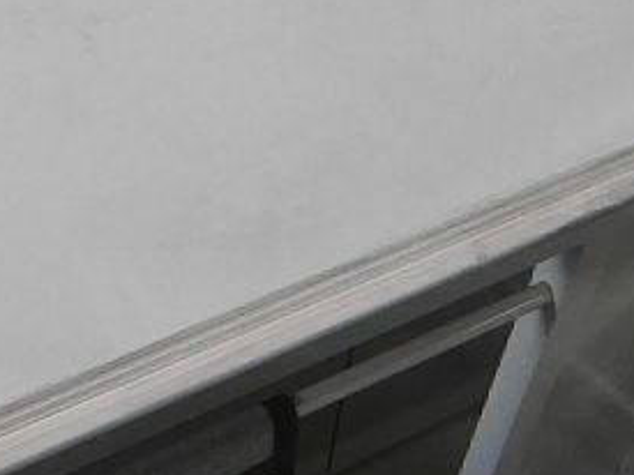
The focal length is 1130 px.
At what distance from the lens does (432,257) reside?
0.378 m

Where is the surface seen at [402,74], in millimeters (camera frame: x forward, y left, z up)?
(361, -26, 50)

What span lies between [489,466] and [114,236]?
1.191ft

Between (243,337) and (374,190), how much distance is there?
0.206 feet

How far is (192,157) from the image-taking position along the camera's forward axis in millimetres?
329

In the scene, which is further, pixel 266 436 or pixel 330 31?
pixel 266 436

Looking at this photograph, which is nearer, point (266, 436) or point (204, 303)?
point (204, 303)

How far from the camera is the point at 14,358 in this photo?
312 mm

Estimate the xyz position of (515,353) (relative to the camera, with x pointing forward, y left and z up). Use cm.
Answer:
(56.4, -9.4, -5.6)

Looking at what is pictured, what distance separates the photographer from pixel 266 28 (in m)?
0.333

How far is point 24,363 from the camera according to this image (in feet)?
1.031

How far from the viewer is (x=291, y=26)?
33.7cm

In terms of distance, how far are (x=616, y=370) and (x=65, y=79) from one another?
0.427m

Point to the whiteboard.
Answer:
[109, 70]

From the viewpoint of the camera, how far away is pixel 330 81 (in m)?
0.348

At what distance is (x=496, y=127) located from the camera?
15.10 inches

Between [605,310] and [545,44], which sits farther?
[605,310]

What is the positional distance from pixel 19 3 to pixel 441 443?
14.89 inches
